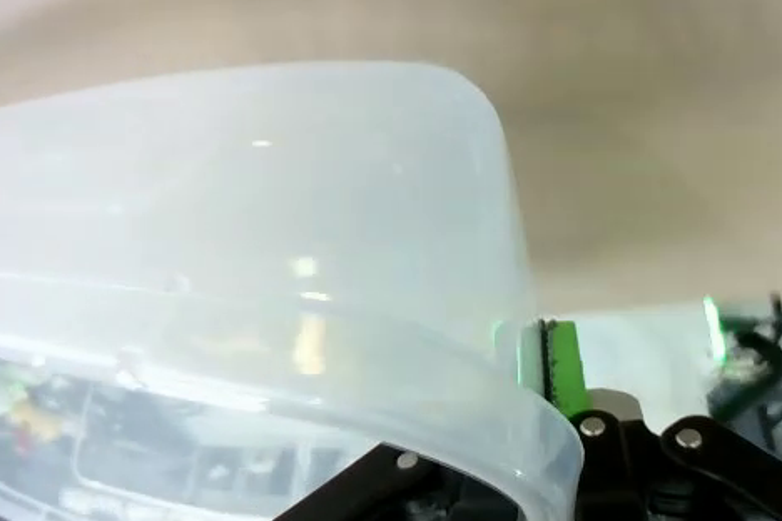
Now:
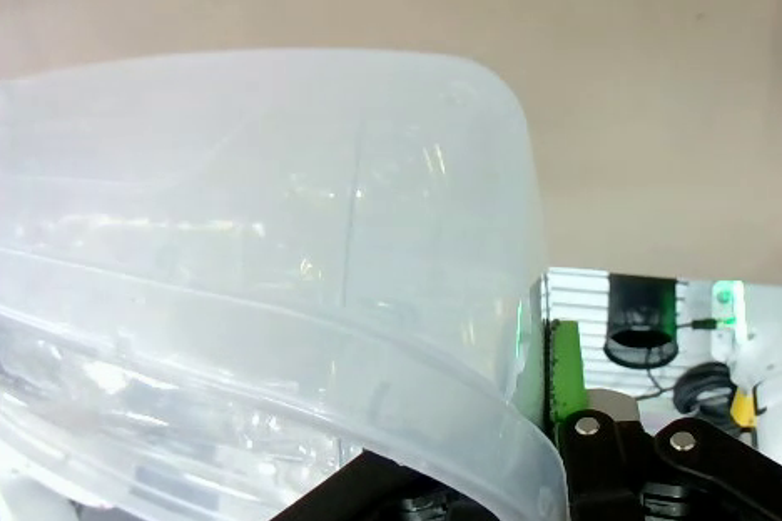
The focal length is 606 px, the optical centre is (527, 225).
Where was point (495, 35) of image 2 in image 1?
out of view
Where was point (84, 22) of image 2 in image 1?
out of view
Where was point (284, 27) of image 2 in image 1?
out of view
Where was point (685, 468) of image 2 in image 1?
on the gripper
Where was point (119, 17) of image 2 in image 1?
out of view
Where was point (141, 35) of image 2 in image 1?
out of view
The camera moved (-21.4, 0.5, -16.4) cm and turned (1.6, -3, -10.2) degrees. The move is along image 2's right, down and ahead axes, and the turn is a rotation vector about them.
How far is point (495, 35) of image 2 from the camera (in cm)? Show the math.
In image 1: out of view, so can't triangulate
Estimated depth ≈ 33.2 cm
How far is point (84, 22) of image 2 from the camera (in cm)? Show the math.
In image 1: out of view, so can't triangulate
Estimated depth ≈ 34.7 cm
